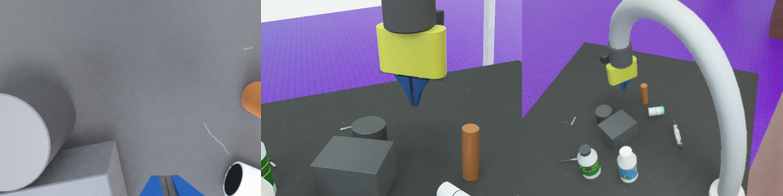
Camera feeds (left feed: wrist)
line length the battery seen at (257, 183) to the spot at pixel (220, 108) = 55 millimeters
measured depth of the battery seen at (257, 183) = 187 millimeters
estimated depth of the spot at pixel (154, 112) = 204 millimeters
